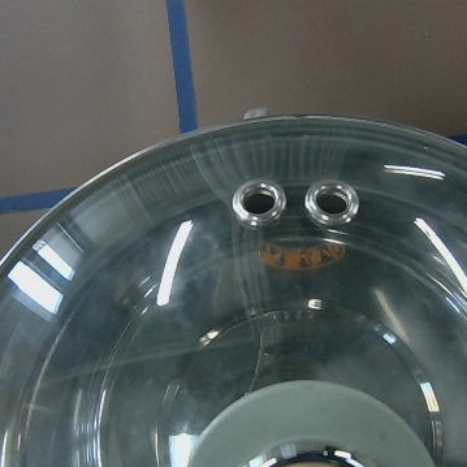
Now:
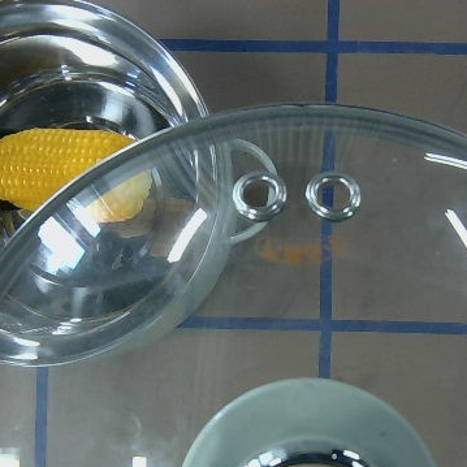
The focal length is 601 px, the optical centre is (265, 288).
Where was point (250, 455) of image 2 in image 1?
moved
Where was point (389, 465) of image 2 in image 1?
moved
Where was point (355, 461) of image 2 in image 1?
moved
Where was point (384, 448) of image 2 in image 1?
moved
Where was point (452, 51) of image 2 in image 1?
out of view
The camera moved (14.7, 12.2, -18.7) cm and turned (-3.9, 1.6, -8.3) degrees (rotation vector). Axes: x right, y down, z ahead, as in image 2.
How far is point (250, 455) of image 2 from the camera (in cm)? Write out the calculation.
Same point in image 1: it moved, so can't triangulate
Estimated depth ≈ 16.0 cm
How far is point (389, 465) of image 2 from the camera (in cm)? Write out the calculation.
Same point in image 1: it moved, so can't triangulate
Estimated depth ≈ 16.0 cm
